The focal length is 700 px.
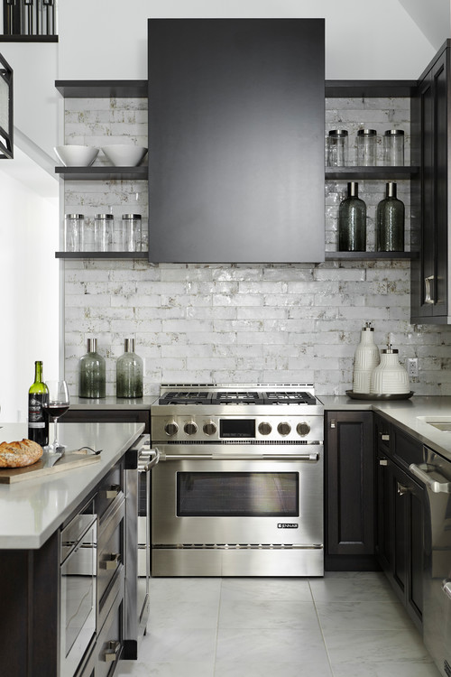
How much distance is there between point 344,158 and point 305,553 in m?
2.28

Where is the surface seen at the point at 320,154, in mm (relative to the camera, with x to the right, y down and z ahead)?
(541, -1043, 3996)

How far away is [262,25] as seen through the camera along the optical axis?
3.96m

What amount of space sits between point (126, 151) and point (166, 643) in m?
2.65

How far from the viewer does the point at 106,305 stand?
4.40 meters

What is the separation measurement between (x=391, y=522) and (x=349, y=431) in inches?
22.5

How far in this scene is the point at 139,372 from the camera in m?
4.20

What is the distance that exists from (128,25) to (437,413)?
2.97m

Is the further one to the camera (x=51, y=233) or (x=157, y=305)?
(x=51, y=233)

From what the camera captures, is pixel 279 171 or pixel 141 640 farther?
pixel 279 171

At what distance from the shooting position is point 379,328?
4348 mm

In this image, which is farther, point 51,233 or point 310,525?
point 51,233

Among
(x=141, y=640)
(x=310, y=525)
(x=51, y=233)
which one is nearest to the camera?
(x=141, y=640)

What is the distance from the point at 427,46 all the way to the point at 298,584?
10.7ft

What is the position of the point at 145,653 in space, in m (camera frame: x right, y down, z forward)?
(-0.33, 1.30, 2.89)

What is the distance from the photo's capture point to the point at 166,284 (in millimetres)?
4395

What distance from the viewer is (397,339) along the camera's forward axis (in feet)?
14.3

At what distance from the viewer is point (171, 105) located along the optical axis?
399 cm

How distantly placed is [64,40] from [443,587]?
149 inches

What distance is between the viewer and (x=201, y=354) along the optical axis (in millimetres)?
4383

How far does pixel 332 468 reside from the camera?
12.6 feet

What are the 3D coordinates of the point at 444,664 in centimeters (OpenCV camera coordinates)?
(75, 112, 242)

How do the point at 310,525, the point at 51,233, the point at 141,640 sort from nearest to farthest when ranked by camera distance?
the point at 141,640 → the point at 310,525 → the point at 51,233
